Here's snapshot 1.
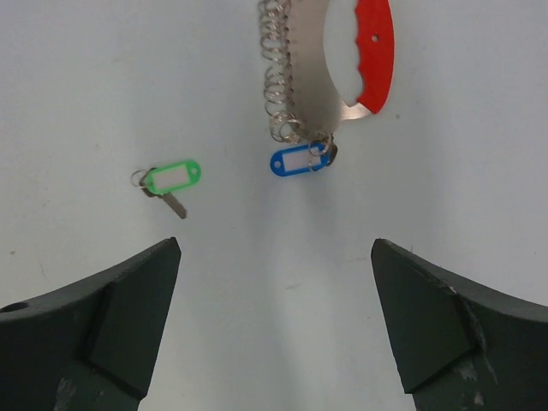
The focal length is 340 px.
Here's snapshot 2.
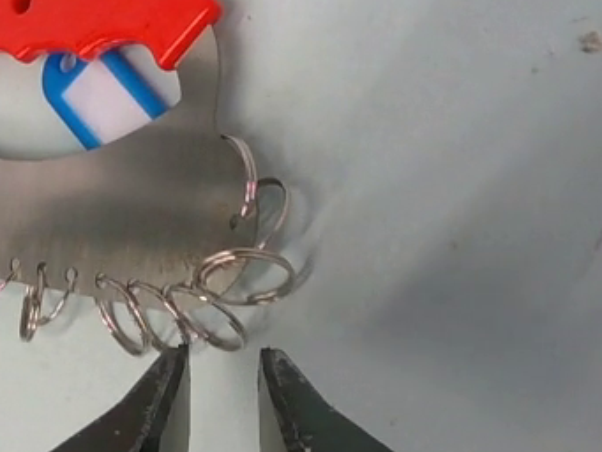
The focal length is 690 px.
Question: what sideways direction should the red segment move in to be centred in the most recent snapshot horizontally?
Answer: right

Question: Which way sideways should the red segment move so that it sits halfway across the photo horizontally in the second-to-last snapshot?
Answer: left

